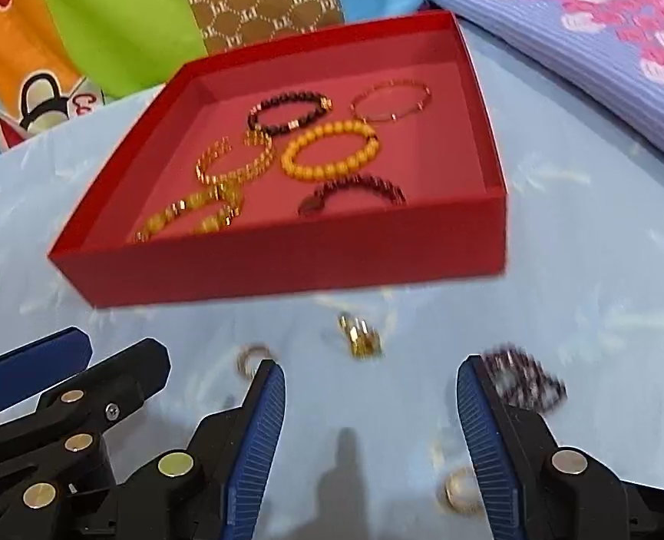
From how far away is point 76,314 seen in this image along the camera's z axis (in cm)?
27.4

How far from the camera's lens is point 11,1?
36.7 centimetres

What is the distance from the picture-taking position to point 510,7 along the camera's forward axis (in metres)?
0.34

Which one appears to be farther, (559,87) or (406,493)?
(559,87)

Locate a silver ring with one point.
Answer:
(249, 354)

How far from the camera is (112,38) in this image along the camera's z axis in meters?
0.41

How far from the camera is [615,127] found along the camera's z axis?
0.26 meters

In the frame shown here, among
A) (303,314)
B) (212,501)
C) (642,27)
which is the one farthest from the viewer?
(642,27)

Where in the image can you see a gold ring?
[361, 339]

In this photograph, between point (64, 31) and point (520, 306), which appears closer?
point (520, 306)

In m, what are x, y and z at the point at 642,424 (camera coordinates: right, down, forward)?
(0.116, 0.060, 0.145)

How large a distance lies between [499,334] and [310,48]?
29.1 cm

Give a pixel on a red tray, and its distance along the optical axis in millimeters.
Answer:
(292, 262), 214 millimeters

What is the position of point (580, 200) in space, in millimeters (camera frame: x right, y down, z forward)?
(132, -37, 228)

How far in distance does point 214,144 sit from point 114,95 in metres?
0.19

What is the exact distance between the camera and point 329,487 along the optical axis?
6.60 inches

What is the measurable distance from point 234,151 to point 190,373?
7.33 inches

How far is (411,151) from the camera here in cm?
29.1

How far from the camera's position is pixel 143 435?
20.3cm

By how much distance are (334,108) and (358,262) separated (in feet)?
0.61
